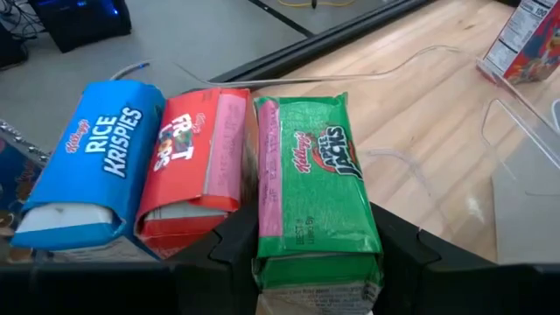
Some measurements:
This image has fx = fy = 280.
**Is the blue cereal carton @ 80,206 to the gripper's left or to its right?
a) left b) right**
a)

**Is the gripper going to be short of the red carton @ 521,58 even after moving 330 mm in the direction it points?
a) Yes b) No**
b)

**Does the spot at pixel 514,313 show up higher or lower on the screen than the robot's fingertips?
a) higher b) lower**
b)

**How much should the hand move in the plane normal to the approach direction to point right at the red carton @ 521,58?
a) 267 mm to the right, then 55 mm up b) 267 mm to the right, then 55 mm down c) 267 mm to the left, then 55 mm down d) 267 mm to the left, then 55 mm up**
a)

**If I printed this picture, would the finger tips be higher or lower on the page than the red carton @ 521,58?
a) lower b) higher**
a)

